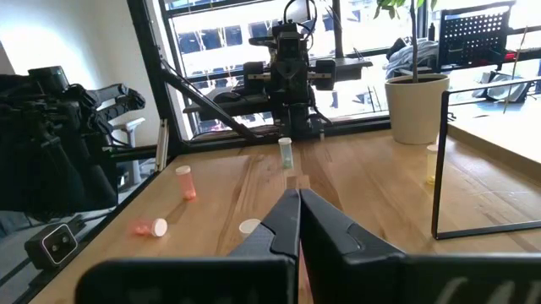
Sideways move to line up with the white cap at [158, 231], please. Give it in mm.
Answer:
left: 191
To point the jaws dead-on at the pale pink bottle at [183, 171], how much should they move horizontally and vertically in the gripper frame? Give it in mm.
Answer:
left: 182, down: 153
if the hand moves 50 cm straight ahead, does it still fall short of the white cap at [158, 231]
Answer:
No
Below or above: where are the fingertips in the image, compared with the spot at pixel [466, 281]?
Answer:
Above
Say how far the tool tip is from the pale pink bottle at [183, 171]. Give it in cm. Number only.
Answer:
43.2
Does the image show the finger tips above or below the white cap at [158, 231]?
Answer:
Above
